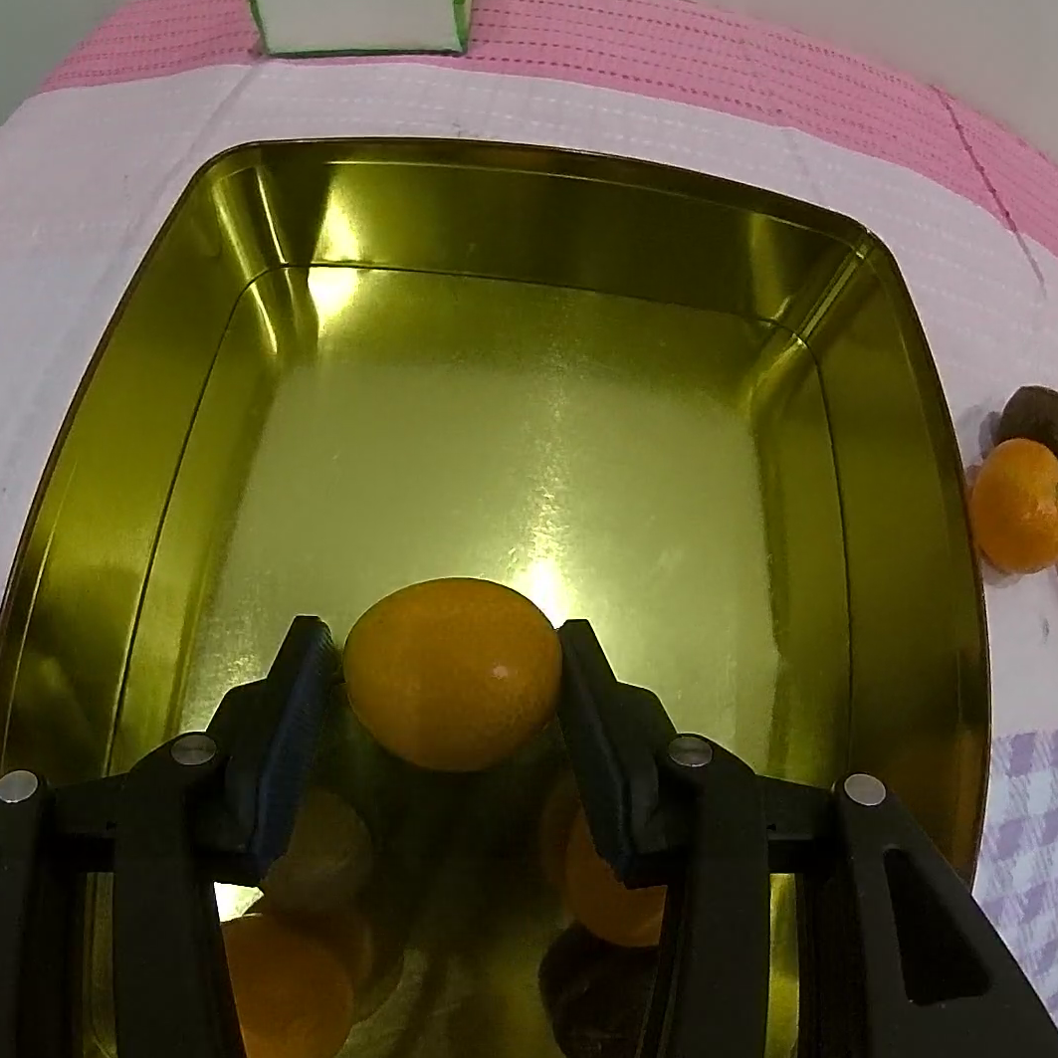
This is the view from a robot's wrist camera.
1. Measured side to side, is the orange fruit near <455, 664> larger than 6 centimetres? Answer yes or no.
no
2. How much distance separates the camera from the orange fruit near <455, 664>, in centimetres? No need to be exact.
It's roughly 10 centimetres from the lens.
